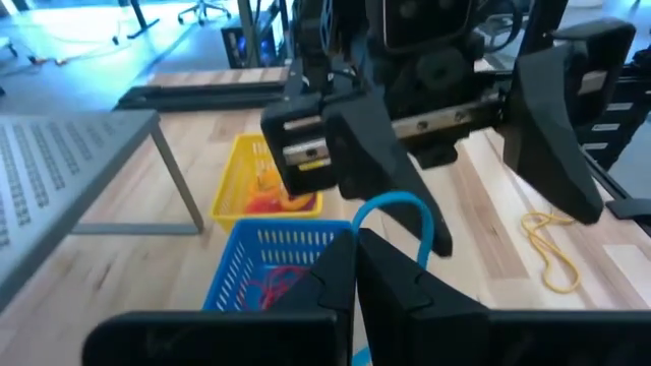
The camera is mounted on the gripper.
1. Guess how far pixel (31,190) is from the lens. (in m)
0.215 m.
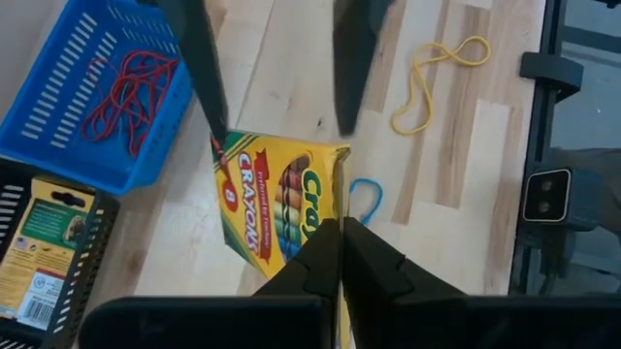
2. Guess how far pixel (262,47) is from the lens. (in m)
0.314 m.
